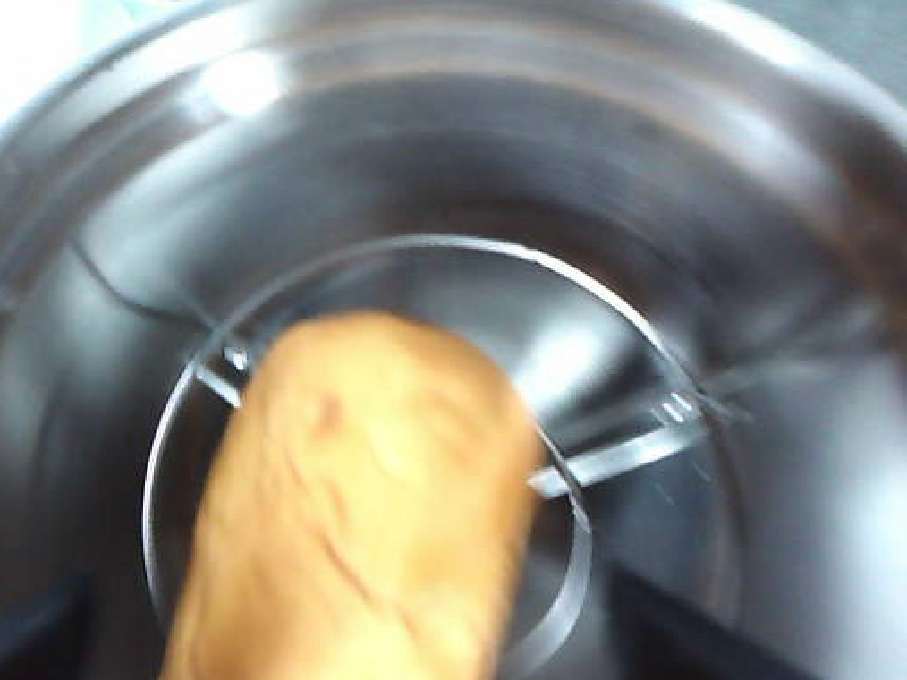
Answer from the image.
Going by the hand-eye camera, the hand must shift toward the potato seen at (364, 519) up.
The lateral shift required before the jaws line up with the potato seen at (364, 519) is 1 millimeter to the right.
